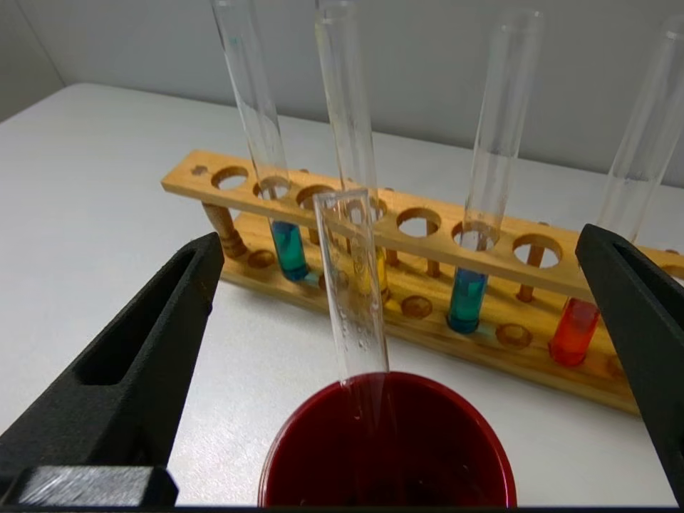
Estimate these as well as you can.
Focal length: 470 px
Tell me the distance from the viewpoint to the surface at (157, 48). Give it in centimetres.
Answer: 53.3
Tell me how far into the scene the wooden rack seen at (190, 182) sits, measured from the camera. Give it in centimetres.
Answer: 28.2
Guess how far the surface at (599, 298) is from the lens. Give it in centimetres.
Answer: 11.1
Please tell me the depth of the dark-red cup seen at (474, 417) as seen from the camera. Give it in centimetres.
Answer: 15.7
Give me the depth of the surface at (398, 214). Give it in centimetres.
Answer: 23.9
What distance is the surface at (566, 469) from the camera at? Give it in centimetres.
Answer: 22.4
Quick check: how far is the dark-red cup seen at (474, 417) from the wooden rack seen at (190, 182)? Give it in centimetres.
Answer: 21.0
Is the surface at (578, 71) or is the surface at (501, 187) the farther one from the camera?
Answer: surface at (578, 71)
